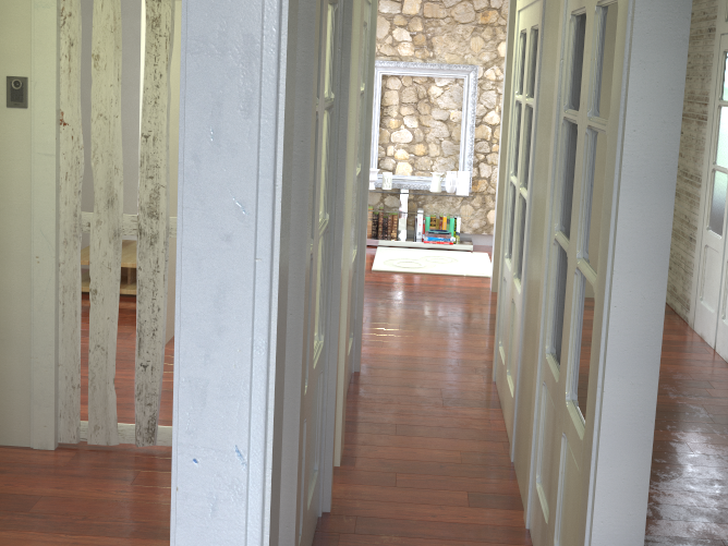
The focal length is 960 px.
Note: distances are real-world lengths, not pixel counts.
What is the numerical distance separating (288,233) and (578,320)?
1867 millimetres

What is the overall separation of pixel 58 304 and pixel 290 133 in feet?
10.6

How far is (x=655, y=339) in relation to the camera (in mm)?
2450

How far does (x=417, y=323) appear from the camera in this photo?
22.1 ft

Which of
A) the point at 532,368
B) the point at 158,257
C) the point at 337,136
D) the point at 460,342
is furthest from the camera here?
the point at 460,342

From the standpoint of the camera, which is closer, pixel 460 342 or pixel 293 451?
pixel 293 451

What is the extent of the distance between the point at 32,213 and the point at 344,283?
1.38 metres

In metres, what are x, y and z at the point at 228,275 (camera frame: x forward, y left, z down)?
(1.24, 0.17, 0.00)

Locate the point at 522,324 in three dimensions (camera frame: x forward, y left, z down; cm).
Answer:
(432, -71, 23)

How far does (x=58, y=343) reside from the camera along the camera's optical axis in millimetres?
4316

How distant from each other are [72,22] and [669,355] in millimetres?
4188

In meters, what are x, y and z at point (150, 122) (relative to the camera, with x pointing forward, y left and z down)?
(4.09, 0.91, -0.64)

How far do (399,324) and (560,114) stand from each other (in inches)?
134

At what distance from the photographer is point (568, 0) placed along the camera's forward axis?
11.1 feet

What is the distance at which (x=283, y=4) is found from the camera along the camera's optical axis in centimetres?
120

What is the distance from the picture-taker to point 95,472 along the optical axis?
4.17 metres

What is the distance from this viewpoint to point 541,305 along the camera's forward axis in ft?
12.0

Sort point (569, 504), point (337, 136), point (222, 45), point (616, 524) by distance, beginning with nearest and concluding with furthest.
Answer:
point (222, 45), point (616, 524), point (569, 504), point (337, 136)

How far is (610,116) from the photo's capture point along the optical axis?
2.53 meters

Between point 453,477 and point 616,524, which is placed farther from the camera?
point 453,477

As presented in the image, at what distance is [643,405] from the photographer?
249 cm

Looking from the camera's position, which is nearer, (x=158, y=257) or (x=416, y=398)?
(x=158, y=257)

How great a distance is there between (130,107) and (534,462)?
504 centimetres
